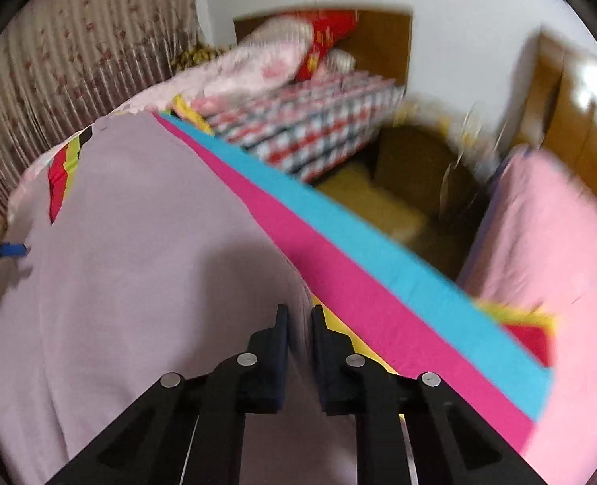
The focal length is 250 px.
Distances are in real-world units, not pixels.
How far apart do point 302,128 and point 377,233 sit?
68.9cm

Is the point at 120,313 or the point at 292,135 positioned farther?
the point at 292,135

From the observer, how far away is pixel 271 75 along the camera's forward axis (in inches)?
34.77

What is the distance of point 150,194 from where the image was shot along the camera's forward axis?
0.23 meters

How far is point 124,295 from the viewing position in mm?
156

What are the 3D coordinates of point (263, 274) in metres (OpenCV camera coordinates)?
(-0.023, 0.021, 0.161)

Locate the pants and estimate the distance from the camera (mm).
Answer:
(135, 247), 186 mm

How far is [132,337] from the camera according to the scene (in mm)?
137

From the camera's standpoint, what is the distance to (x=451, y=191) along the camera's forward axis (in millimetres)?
850

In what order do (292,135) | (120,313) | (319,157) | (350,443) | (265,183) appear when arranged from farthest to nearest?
(319,157)
(292,135)
(265,183)
(120,313)
(350,443)

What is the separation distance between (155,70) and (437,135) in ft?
7.40

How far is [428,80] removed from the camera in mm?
929

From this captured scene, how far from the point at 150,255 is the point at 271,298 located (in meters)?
0.12

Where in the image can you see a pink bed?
(553, 236)

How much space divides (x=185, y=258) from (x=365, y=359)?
15.5 cm

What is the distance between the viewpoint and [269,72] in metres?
0.88

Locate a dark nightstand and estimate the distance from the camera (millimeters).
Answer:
[414,168], 927 millimeters

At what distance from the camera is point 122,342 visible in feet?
0.43

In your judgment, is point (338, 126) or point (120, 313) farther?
point (338, 126)

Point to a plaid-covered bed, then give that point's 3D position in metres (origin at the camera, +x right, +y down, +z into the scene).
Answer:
(306, 120), at (0.029, -0.421, 0.776)

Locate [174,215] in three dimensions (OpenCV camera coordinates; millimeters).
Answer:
(-117, -27, 209)
